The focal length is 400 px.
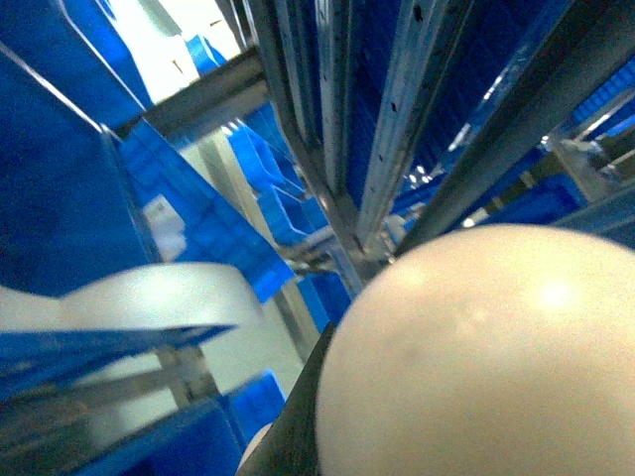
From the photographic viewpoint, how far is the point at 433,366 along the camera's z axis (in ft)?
0.226

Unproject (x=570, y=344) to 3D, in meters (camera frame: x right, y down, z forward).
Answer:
(0.039, 0.016, 0.064)

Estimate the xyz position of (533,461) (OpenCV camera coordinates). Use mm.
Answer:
(32, 34, 62)

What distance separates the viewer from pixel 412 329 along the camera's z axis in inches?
2.86

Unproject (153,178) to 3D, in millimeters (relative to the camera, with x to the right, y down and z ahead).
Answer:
(-275, -109, 625)

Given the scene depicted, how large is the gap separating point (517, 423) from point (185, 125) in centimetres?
94.1

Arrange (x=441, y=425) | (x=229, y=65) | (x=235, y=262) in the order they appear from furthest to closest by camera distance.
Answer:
(x=229, y=65) → (x=235, y=262) → (x=441, y=425)

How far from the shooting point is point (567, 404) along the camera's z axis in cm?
6.3

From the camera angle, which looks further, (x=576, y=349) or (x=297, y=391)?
(x=297, y=391)

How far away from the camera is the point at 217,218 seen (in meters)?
0.590

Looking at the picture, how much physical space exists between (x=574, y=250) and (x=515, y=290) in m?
0.014

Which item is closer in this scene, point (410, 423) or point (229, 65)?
point (410, 423)

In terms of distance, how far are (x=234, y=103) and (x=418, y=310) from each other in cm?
96.5

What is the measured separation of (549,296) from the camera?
0.070m

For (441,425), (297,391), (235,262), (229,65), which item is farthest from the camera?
(229,65)

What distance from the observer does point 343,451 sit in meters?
0.071

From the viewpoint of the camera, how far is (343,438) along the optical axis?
0.072 m

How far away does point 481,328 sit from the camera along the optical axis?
0.069m

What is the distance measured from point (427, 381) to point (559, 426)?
2.1 cm

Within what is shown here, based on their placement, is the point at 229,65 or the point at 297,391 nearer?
the point at 297,391

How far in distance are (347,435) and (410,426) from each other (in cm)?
1.3

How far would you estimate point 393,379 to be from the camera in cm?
7.1

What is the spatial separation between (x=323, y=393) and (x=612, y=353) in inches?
2.02
